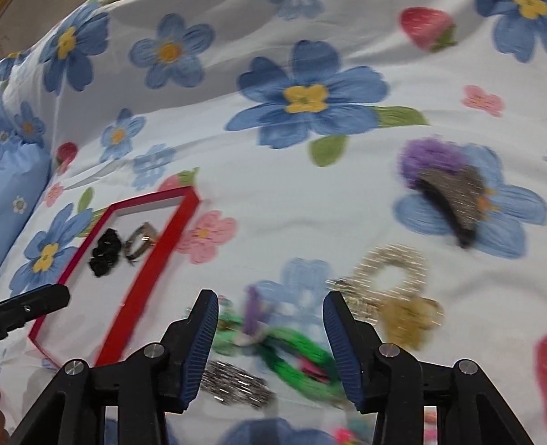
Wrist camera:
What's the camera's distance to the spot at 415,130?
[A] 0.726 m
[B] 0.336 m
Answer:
[B]
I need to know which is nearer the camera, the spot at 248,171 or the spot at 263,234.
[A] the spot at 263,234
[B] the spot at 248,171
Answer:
[A]
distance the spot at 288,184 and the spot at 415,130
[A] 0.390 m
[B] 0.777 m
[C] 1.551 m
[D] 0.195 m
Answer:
[D]
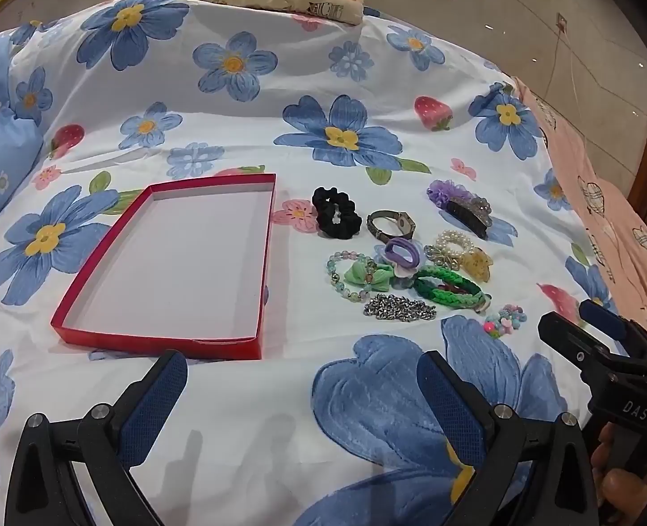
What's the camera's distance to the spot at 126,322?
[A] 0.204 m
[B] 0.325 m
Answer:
[A]
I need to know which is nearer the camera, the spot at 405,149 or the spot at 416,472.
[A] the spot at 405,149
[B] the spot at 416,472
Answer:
[B]
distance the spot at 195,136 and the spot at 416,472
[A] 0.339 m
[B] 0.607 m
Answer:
[B]
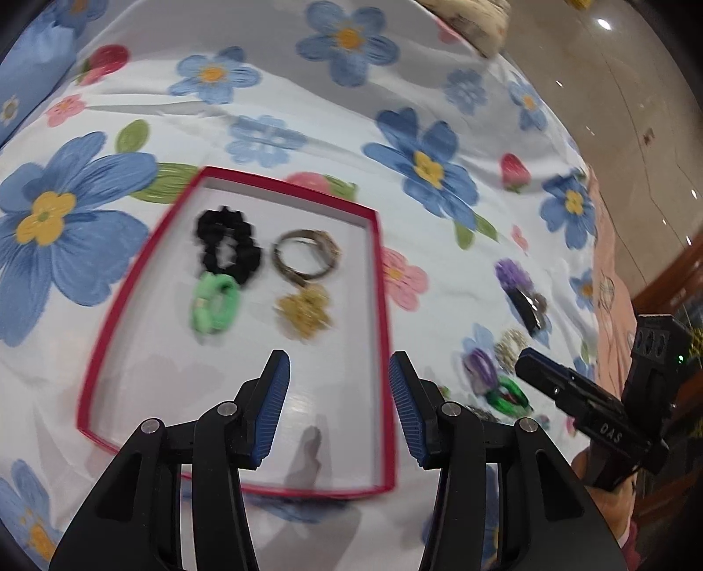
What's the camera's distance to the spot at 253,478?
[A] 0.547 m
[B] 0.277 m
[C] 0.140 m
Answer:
[C]
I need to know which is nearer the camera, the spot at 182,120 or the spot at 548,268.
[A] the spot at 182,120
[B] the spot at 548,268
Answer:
[A]
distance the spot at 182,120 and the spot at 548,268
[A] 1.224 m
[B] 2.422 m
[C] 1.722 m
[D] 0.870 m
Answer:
[D]
